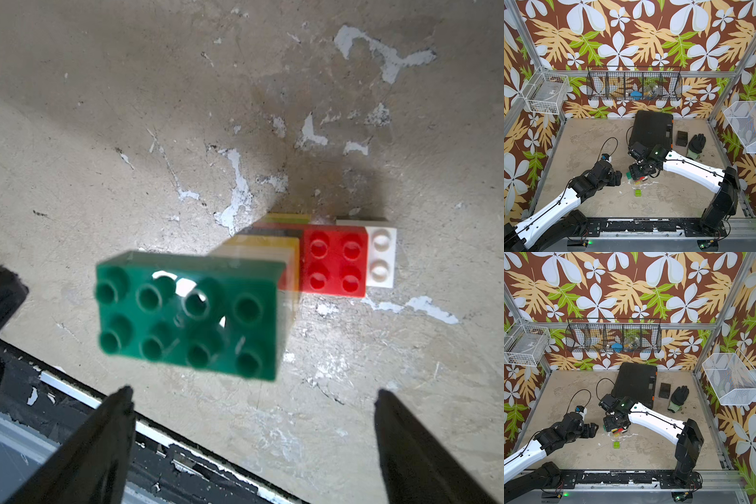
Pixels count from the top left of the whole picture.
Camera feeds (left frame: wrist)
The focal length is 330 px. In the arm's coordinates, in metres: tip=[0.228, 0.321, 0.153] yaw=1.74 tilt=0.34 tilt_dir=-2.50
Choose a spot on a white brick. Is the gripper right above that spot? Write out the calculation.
White brick: pixel (381, 259)
Spot straight below the gripper: (281, 264)
Error right in the picture: about 0.059 m
Error up in the picture: about 0.018 m
Picture right, in the arm's axes = (cos(yaw), sin(yaw)) = (cos(1.74), sin(1.74)) = (-0.168, 0.986)
Picture up, in the arm's axes = (-sin(yaw), cos(yaw)) = (-0.986, -0.168)
Move = error right * picture right + error up * picture up = 0.059 * (-0.168, 0.986) + 0.018 * (-0.986, -0.168) = (-0.028, 0.055) m
Target = tip + move = (0.228, 0.321) + (-0.028, 0.055) = (0.200, 0.376) m
Length of the move = sqrt((-0.028)^2 + 0.055^2) = 0.062 m
Lined up (within 0.02 m)? 0.062 >= 0.02, so no
